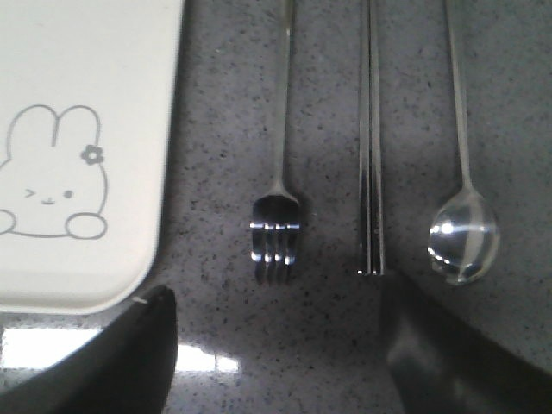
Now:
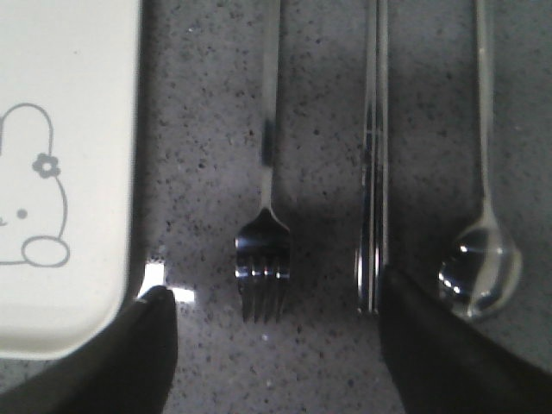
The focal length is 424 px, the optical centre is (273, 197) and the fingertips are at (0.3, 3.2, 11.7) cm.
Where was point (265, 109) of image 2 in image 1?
[276, 110]
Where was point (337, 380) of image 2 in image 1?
[342, 340]
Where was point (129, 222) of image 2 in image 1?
[161, 200]
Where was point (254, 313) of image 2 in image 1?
[266, 280]
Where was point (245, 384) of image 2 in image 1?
[258, 344]
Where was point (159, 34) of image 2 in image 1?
[192, 54]
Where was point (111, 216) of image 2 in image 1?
[145, 196]
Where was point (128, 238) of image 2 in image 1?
[159, 214]
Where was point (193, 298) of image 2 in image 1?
[212, 267]
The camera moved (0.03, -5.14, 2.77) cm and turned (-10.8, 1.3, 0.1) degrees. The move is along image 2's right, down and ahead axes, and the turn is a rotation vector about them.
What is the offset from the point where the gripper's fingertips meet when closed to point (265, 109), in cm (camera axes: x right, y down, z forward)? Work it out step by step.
In image 1: (276, 110)
Lens distortion: small
Corrected for the turn = (276, 110) rotated by (10.8, -1.3, -0.1) degrees = (266, 22)
Disparity in y = 22 - 109 = -87 px
Pixels from centre = 22 - 197 = -175 px
Depth = (focal length * move down - pixels from centre * move ahead) / disparity = (424 * (-5.14) - (-175) * 2.77) / (-87) = (-2179.36 - (-484.75)) / (-87) = -1694.61 / (-87) = 19.5 cm
Right of the camera = (x - centre x) * depth / focal length = (265 - 273) * 19.5 / 424 = -0.4 cm
Down from the camera = (y - centre y) * depth / focal length = (109 - 197) * 19.5 / 424 = -4.0 cm
Offset = (right, down, depth) - fingertips = (-0.4, -4.0, 19.5) - (0.3, 3.2, 11.7) = (-0.7, -7.2, 7.8) cm
Would closing now pinch that exact spot? no
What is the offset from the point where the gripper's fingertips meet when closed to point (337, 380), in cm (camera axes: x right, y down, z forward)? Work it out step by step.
In image 1: (342, 340)
Lens distortion: small
Corrected for the turn = (342, 340) rotated by (10.8, -1.3, -0.1) degrees = (330, 255)
Disparity in y = 255 - 380 = -125 px
Pixels from centre = 255 - 197 = 58 px
Depth = (focal length * move down - pixels from centre * move ahead) / disparity = (424 * (-5.14) - 58 * 2.77) / (-125) = (-2179.36 - 160.66) / (-125) = -2340.02 / (-125) = 18.7 cm
Right of the camera = (x - centre x) * depth / focal length = (337 - 273) * 18.7 / 424 = 2.8 cm
Down from the camera = (y - centre y) * depth / focal length = (380 - 197) * 18.7 / 424 = 8.1 cm
Offset = (right, down, depth) - fingertips = (2.8, 8.1, 18.7) - (0.3, 3.2, 11.7) = (2.5, 4.9, 7.0) cm
Would closing now pinch that exact spot? no
